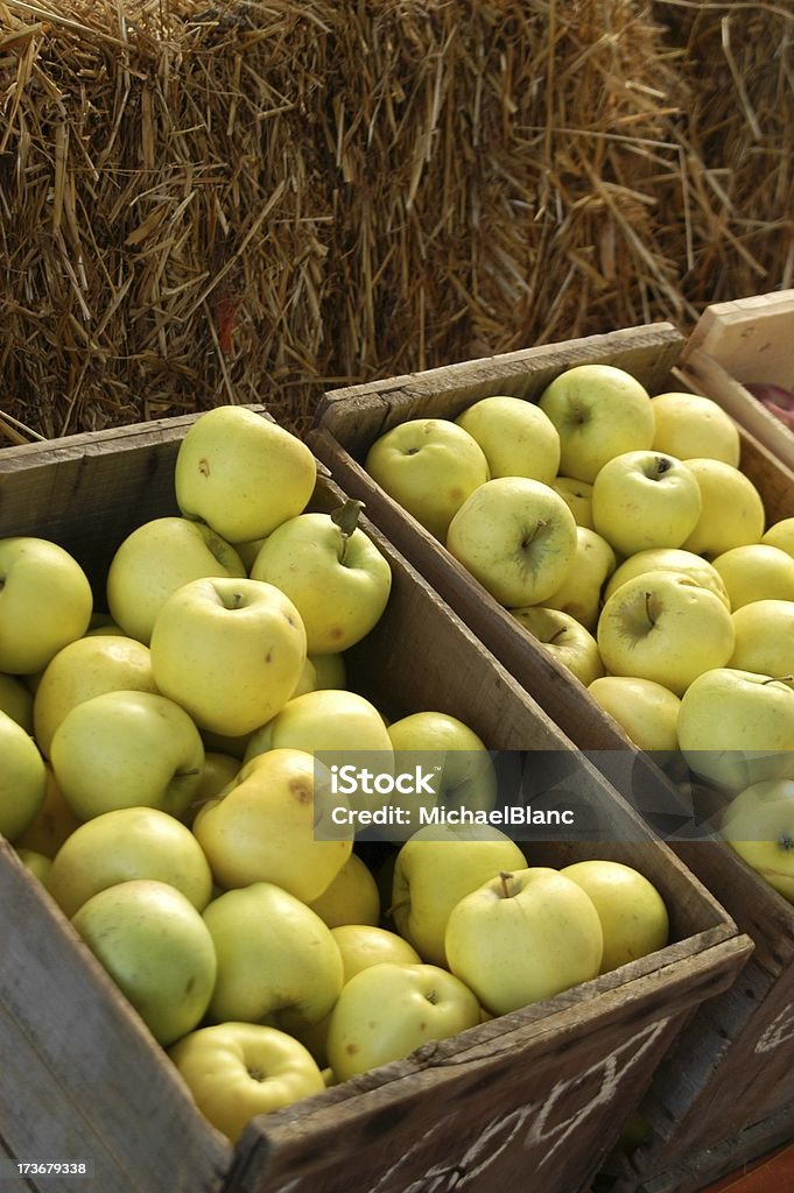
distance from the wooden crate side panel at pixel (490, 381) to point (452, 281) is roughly 12.9 inches
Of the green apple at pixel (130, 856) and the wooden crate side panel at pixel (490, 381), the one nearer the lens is the green apple.
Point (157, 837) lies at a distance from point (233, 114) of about 24.7 inches.
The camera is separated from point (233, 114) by 53.4 inches.
